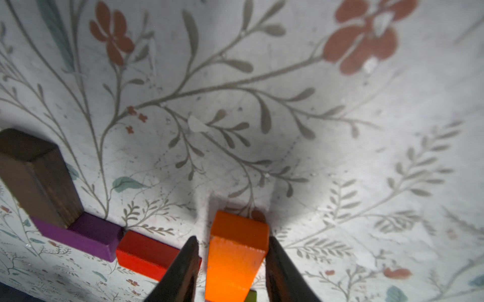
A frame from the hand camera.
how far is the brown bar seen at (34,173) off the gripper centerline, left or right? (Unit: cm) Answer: left by 10.4
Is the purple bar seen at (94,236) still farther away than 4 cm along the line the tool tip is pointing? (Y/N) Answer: N
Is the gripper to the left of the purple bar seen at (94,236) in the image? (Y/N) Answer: N
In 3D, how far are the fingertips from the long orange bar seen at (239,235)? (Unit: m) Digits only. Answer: 0.014
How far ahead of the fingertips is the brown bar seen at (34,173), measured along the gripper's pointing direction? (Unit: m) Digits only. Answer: 0.009
